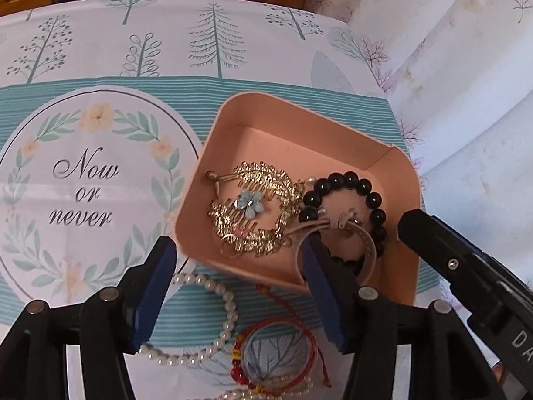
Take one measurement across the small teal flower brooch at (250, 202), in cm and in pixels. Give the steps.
Actual span ≈ 2.0 cm
Edges: (240, 193), (261, 212)
Span in pixels = sqrt((261 - 240)^2 + (212 - 193)^2) = 28 px
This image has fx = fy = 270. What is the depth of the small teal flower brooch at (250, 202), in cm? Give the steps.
Depth = focal length * actual span / span in pixels = 270 * 2.0 / 28 = 19.3 cm
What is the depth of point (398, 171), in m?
0.213
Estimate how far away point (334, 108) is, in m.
0.272
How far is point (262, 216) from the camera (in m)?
0.202
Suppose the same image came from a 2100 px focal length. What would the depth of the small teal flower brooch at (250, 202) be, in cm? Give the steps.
Depth = focal length * actual span / span in pixels = 2100 * 2.0 / 28 = 150.0 cm
